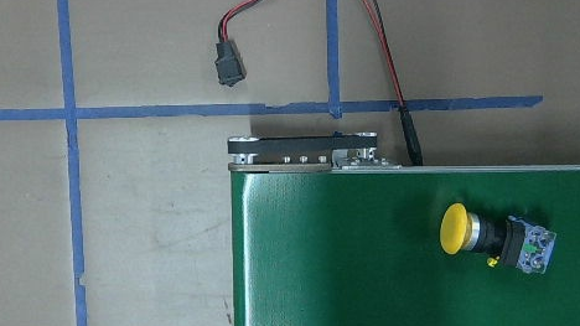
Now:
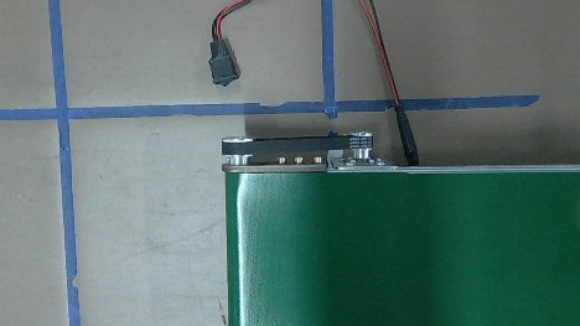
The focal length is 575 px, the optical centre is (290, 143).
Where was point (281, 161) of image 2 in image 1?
[286, 161]
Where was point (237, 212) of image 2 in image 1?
[243, 211]
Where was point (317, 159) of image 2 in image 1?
[322, 158]
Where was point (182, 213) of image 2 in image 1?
[188, 213]
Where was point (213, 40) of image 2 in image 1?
[219, 41]
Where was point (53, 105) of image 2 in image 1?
[62, 106]
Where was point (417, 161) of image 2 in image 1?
[420, 161]
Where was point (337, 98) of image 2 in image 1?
[342, 98]
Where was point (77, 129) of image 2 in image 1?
[85, 129]
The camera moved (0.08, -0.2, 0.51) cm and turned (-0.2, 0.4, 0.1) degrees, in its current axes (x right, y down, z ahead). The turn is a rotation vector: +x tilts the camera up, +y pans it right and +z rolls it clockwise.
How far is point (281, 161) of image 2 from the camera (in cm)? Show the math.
Same point in image 1: (286, 161)
Lens distortion: small
Without the rotation = (286, 161) rotated by (0.2, -0.4, -0.1) degrees = (282, 159)
Disparity in y = 159 − 161 = -2 px, too small to triangulate
Depth ≈ 45.0 cm
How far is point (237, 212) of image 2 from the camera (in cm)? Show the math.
Same point in image 1: (243, 211)
Lens distortion: small
Without the rotation = (243, 211) rotated by (0.2, -0.4, -0.1) degrees = (239, 209)
Disparity in y = 209 − 212 = -3 px, too small to triangulate
Depth ≈ 44.5 cm
